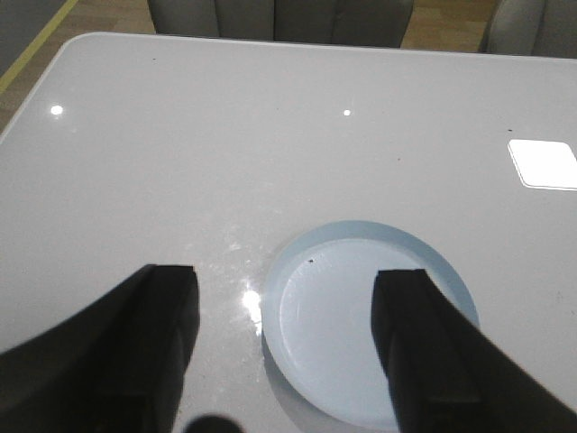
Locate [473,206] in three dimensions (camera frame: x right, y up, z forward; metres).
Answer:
(0.205, -0.011, 0.493)

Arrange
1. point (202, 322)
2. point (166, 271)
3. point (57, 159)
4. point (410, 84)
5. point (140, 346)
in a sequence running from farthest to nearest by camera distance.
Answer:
point (410, 84)
point (57, 159)
point (202, 322)
point (166, 271)
point (140, 346)

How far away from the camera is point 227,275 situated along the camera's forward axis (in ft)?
1.389

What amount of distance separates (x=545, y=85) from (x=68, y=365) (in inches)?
29.15

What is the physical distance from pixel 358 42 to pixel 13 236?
27.80 inches

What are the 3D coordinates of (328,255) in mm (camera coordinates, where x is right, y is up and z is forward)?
(39, -60, 443)

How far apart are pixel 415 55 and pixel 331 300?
1.510ft

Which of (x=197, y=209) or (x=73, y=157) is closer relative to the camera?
(x=197, y=209)

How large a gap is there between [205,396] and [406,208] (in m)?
0.279

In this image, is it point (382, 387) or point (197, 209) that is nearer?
point (382, 387)

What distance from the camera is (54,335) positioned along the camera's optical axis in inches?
3.10

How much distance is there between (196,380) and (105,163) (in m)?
0.282

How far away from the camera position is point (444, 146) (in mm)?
559

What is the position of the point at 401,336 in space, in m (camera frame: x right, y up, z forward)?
(0.022, -0.028, 0.087)

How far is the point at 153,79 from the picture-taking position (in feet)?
2.082

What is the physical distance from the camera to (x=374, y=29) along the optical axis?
0.865 metres

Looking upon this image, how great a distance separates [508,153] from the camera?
553 mm

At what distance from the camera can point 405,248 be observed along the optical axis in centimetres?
44.9

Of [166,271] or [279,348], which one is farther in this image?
[279,348]

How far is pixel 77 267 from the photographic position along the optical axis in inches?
16.68

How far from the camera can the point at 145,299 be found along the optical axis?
9.8 centimetres

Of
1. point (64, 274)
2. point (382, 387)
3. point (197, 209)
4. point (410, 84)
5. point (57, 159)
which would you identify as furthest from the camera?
point (410, 84)

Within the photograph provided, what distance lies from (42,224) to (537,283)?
49.5 centimetres
